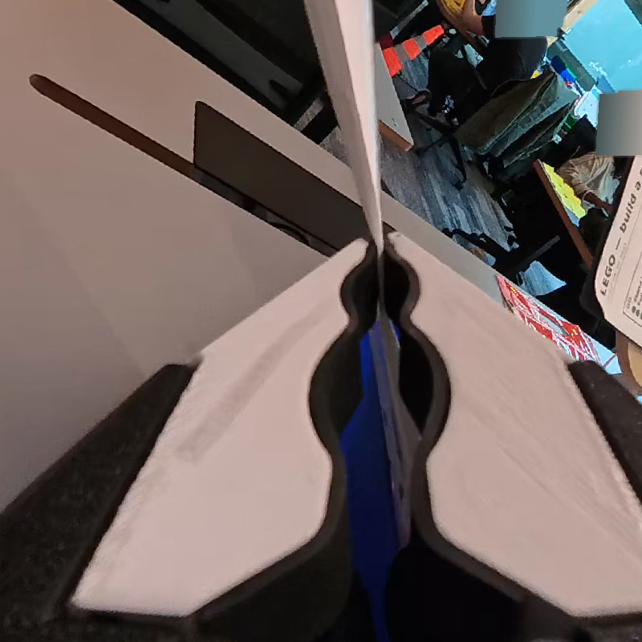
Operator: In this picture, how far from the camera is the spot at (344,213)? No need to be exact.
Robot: I'd estimate 632 millimetres.
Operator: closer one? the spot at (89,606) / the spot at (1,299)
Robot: Looks like the spot at (89,606).
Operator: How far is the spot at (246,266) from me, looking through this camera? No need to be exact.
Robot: Roughly 470 millimetres.
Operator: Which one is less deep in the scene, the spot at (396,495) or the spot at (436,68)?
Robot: The spot at (396,495), by the look of it.
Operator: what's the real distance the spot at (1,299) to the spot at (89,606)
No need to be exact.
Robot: It's about 286 millimetres.
